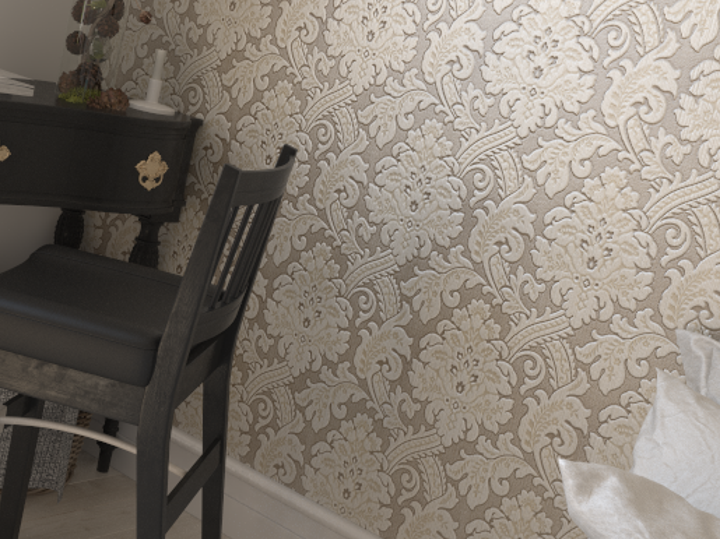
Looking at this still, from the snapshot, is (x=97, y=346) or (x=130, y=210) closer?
(x=97, y=346)

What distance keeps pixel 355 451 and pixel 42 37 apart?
1133 mm

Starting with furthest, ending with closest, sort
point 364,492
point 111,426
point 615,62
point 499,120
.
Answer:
1. point 111,426
2. point 364,492
3. point 499,120
4. point 615,62

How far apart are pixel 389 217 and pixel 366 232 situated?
0.20ft

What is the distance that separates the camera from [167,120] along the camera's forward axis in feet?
7.99

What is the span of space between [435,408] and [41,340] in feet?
2.63

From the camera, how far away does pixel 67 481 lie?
2632 millimetres

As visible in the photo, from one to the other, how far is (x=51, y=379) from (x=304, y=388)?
75cm

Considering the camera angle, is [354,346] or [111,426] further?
[111,426]

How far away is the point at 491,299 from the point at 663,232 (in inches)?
13.3

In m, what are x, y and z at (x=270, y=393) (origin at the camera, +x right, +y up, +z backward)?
(-0.18, -0.25, -2.52)

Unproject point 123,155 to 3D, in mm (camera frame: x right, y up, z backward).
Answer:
(-461, 222, -2378)

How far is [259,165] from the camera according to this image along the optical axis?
2.53 m

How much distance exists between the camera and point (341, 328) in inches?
94.8

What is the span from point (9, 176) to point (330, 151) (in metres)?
0.62

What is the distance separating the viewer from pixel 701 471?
1.64 metres

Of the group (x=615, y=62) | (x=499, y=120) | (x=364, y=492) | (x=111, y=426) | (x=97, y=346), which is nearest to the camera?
(x=97, y=346)

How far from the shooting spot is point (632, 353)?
2.05m

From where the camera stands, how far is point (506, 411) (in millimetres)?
2196

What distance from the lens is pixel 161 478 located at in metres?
1.81

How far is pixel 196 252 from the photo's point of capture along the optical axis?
68.2 inches

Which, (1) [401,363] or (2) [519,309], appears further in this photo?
(1) [401,363]

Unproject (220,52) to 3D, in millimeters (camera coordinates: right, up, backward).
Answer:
(-296, 461, -2588)
